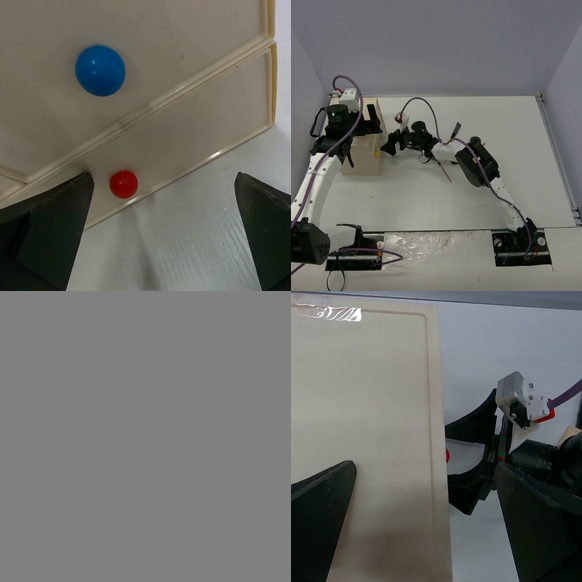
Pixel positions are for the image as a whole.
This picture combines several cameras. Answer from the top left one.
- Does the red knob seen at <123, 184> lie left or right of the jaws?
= left
